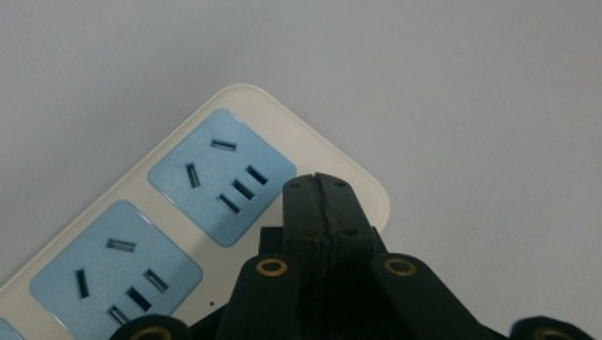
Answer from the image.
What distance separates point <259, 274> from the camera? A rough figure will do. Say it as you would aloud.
Sixty-nine millimetres.
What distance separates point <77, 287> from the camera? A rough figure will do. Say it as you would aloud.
Ninety-six millimetres.
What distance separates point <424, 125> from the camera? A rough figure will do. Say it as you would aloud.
One hundred seventy-one millimetres.
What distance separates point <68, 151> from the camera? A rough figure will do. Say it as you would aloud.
One hundred forty millimetres.
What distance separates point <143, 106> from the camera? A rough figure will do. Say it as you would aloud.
One hundred fifty-two millimetres.
